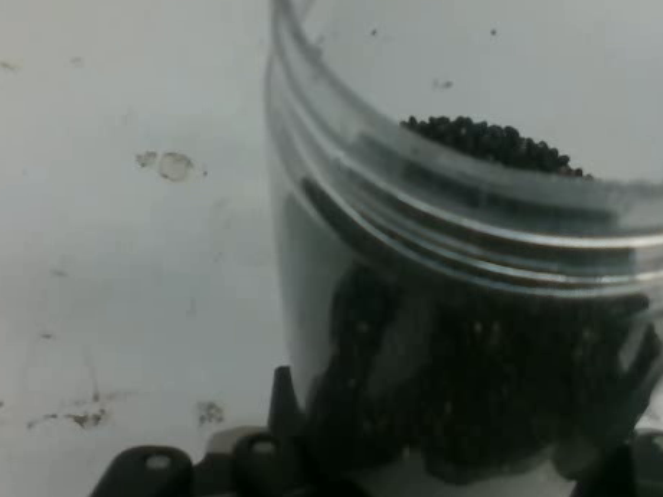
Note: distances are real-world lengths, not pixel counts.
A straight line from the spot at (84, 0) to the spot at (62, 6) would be 0.9 centimeters long.
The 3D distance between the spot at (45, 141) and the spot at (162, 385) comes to 10.8 centimeters.
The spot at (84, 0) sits 35.1 centimeters from the camera.
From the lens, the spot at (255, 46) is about 33.7 centimeters away.
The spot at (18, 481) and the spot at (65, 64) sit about 16.4 centimeters from each other.
